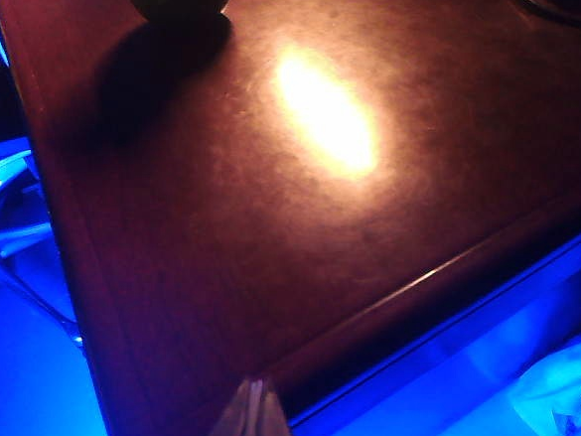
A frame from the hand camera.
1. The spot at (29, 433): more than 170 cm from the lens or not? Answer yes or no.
No
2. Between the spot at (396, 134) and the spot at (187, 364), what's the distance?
15.5 cm
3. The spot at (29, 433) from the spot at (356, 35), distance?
103.0 cm
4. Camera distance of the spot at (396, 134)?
24.0 cm
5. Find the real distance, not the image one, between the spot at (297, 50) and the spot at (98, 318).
21.5 cm
